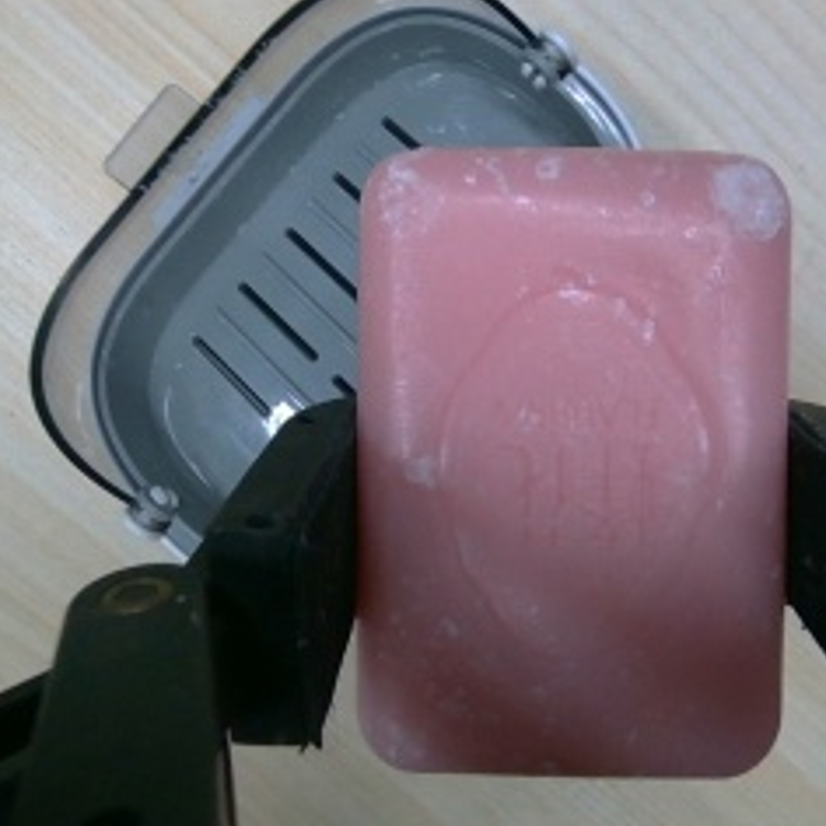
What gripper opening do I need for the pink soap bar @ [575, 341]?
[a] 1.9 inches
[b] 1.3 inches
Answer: [a]
